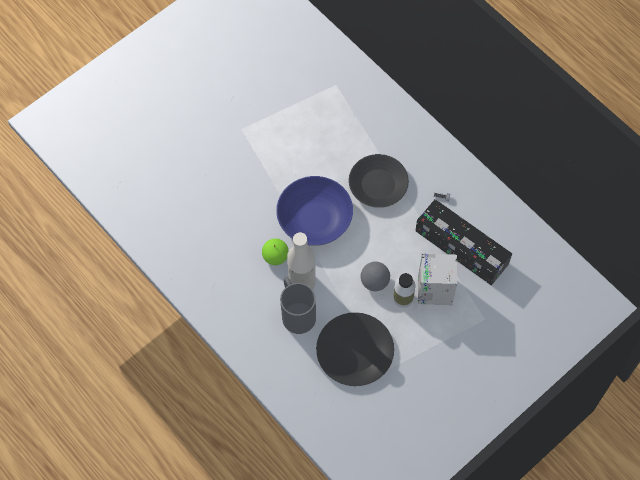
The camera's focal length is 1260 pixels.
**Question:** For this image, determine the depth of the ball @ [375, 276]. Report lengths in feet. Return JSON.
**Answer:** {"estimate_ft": 9}

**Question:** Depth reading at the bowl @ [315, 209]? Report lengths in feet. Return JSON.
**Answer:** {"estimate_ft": 10}

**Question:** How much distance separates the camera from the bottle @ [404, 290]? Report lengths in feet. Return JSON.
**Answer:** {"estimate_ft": 9}

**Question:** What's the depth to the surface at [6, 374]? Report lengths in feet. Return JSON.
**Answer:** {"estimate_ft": 12}

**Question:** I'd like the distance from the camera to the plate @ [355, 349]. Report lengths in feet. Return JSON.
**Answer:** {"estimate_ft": 9}

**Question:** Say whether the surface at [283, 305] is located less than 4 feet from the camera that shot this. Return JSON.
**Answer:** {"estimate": false}

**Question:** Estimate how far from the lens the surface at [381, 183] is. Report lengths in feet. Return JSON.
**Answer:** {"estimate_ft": 10}

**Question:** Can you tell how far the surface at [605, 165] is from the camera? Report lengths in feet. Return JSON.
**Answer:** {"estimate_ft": 9}

